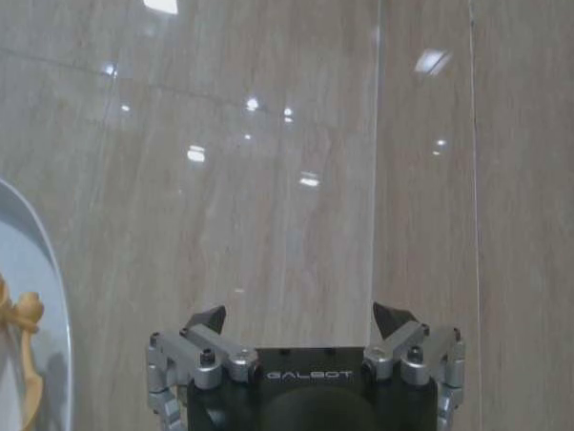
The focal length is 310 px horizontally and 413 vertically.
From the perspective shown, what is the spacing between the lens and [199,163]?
0.668 m

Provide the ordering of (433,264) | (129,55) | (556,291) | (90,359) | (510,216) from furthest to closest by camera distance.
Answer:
(129,55) > (90,359) > (433,264) > (510,216) > (556,291)

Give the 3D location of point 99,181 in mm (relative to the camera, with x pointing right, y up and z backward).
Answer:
(-388, 53, -636)

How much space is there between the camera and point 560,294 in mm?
297

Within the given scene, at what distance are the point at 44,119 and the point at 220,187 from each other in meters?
0.382

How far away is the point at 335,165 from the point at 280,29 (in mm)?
289

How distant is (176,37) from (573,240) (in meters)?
0.755

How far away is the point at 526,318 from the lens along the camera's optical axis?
32.6cm

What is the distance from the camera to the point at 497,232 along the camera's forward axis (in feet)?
1.244

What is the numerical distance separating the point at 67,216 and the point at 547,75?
786 millimetres

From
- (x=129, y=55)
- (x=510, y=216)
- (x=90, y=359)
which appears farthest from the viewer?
(x=129, y=55)

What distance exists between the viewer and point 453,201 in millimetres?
462

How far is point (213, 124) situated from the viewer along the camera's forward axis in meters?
0.688

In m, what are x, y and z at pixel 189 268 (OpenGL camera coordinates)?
(-0.200, -0.081, -0.629)

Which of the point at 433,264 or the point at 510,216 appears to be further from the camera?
the point at 433,264

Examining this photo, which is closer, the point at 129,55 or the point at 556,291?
the point at 556,291

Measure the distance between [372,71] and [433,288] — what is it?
46.5 centimetres

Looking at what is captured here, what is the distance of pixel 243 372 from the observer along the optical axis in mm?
125

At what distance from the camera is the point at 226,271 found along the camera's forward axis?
638 mm

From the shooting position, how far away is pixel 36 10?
68.3 cm

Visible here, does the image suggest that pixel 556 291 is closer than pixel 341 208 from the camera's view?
Yes

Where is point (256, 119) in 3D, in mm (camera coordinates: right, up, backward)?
(-68, 164, -704)

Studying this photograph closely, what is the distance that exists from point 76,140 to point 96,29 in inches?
7.99
